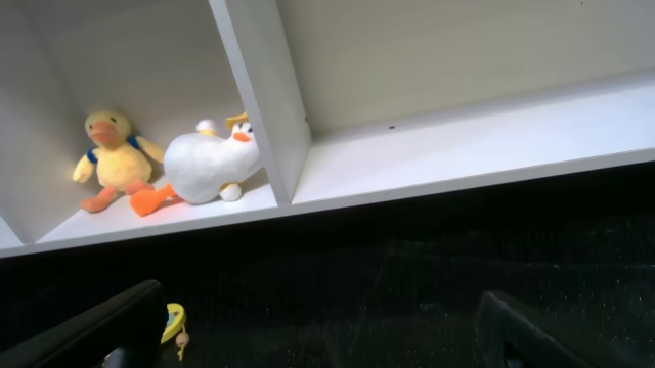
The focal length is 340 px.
### Figure out the distance from the fingertips to the white plush duck at 210,163. Round it. Answer in a sentence.
I estimate 27cm.

### The gripper tips — how far from the yellow plush duck at 117,156? Round it. Answer in a sentence.
It measures 43cm.

